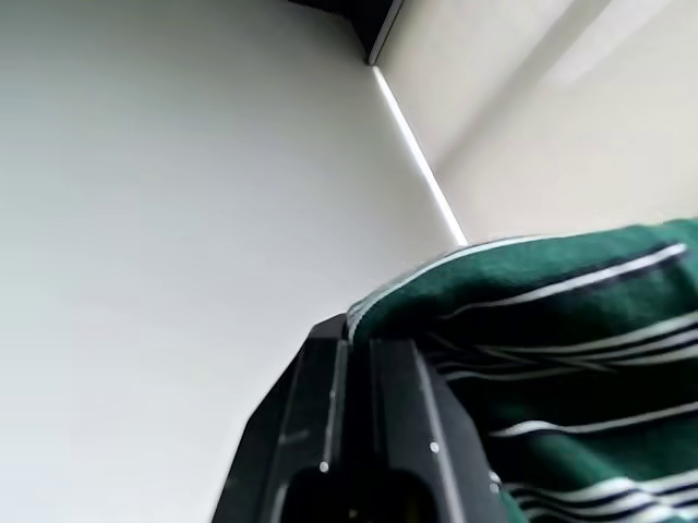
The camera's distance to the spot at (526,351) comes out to 8.4 centimeters.
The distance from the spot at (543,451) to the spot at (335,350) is 6.1 centimeters.
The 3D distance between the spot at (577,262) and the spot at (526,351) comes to 2.5 centimeters.
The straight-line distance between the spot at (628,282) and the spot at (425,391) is 6.0 centimeters.
